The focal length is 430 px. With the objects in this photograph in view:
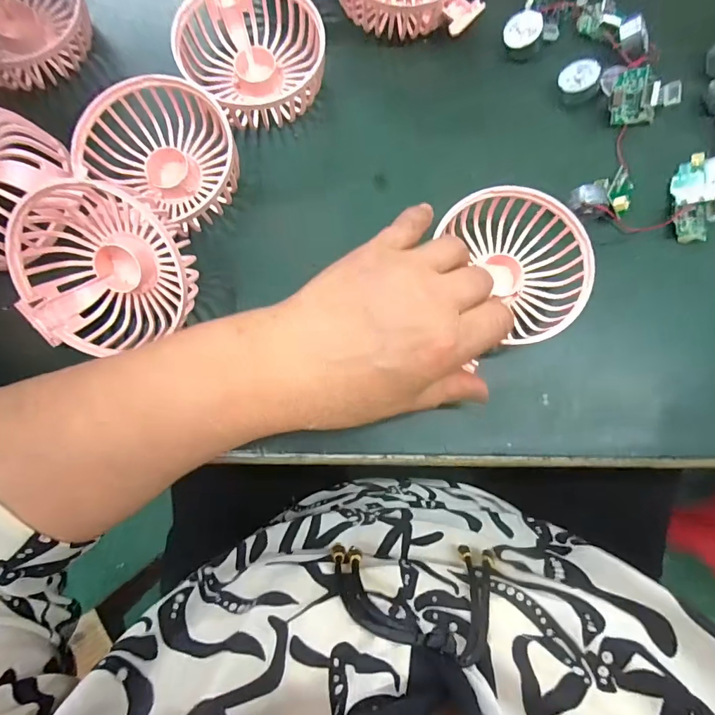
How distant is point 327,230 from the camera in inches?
10.82

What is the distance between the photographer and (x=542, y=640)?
227 mm

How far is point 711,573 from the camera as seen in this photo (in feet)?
2.978

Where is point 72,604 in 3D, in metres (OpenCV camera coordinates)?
(-0.172, 0.149, 0.261)

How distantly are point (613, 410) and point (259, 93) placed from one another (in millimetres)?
304

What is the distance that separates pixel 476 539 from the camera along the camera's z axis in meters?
0.322

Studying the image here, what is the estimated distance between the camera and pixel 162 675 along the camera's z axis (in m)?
0.199

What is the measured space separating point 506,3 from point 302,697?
43.1 cm

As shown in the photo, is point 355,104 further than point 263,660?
Yes

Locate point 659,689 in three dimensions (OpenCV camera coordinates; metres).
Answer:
(0.137, 0.151, 0.196)

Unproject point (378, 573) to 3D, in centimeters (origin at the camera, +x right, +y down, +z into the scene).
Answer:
(1.3, 13.3, 26.6)

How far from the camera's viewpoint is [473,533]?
1.083 feet

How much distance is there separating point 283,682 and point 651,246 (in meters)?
0.326

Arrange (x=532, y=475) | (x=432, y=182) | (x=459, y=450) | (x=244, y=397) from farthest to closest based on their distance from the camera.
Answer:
(x=532, y=475) → (x=432, y=182) → (x=459, y=450) → (x=244, y=397)

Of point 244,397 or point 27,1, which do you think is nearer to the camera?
point 244,397

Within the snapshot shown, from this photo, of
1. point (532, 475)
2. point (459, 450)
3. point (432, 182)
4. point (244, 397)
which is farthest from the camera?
point (532, 475)

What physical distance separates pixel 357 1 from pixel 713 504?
102.3 cm

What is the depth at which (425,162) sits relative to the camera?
0.932 feet

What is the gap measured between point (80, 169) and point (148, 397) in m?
0.153

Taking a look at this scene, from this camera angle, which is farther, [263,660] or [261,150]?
[261,150]

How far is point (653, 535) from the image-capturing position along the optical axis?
0.478m

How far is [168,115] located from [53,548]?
0.252m

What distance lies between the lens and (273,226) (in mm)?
276
